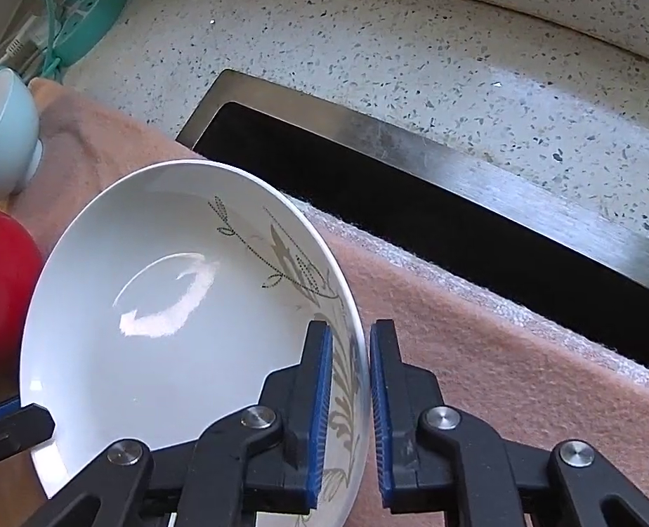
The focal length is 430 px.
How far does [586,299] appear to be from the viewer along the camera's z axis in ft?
0.515

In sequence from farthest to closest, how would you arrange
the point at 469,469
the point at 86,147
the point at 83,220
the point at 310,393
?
the point at 86,147 → the point at 83,220 → the point at 310,393 → the point at 469,469

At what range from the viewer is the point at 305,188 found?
0.225 metres

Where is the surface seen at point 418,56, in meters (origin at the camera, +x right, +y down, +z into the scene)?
(0.050, -0.111, 0.211)

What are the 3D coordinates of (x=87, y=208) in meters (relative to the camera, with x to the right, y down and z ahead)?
(-0.113, -0.024, 0.184)

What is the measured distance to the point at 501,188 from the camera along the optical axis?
17.7 centimetres

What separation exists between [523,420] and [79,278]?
20.1cm

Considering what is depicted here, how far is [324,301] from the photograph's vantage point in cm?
14.3

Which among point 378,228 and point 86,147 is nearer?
point 378,228

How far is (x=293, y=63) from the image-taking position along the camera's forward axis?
0.794 ft

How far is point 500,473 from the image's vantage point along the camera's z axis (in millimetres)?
64

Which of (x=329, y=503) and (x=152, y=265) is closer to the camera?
(x=329, y=503)

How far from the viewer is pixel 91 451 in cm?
17.4

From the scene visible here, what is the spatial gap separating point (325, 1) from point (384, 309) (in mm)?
210

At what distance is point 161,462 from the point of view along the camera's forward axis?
7.5cm

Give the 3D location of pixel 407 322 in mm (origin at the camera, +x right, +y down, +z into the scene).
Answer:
(28, 20, 147)

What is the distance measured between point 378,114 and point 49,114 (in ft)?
0.862

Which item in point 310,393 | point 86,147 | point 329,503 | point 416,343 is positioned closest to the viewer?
point 310,393

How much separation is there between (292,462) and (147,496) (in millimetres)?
29

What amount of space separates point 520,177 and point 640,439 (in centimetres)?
12.0

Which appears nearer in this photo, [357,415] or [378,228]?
[357,415]

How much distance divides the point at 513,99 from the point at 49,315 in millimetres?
254

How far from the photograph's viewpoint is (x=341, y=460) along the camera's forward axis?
4.84 inches
